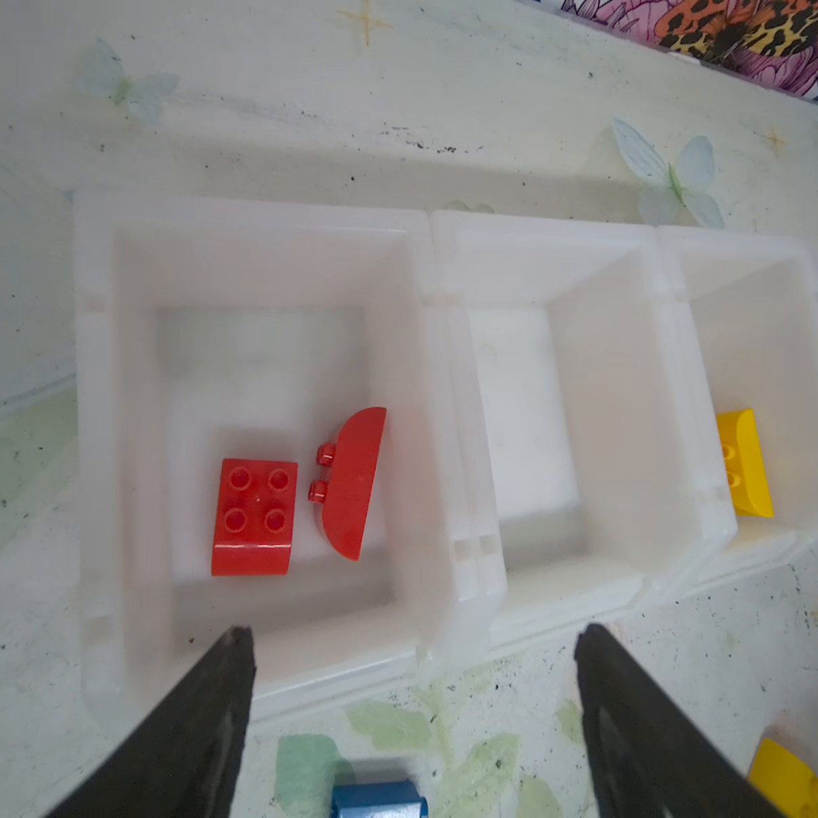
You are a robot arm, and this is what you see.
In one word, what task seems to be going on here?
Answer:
Sorting
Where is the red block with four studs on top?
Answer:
It is in the left white bin, next to another red block.
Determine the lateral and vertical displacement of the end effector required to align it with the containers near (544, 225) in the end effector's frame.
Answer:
The offset is 2.2 inches to the right and 2.3 inches up.
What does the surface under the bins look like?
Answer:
It is a pale, speckled surface decorated with butterflies and green leaf-like patches.
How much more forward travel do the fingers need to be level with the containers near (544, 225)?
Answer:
Still 5.9 inches.
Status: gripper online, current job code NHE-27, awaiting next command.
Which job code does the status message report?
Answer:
The reported job code is NHE-27.
